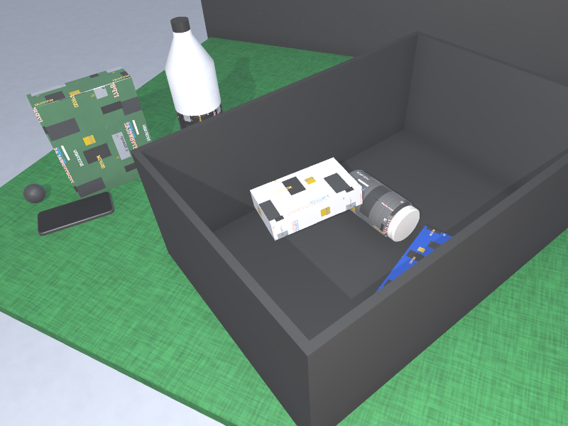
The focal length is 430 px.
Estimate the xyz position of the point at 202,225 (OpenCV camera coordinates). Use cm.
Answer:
(-9.3, 1.4, 49.5)

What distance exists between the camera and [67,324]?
0.670m

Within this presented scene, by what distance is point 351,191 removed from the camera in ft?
2.302

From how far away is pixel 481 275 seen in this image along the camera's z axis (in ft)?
1.887

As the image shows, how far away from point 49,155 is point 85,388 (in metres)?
0.730

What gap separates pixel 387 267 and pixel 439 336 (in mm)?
138

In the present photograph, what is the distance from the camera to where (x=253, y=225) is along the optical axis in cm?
79.8

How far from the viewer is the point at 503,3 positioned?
3.390 ft

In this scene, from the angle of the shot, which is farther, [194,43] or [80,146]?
[80,146]

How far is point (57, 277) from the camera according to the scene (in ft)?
2.427

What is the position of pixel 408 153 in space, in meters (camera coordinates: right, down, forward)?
(0.266, -0.128, 0.926)

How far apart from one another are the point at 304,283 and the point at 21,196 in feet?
2.087

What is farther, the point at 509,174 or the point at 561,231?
the point at 509,174

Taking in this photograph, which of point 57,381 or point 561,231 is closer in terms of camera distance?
point 561,231

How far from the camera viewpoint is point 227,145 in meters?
0.703

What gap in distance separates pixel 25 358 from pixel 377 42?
146.1 cm

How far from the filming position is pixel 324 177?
73.4cm
